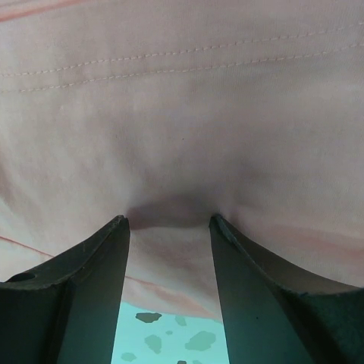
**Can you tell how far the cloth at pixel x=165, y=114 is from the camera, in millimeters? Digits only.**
128

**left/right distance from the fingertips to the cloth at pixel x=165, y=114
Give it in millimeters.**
1 to the left

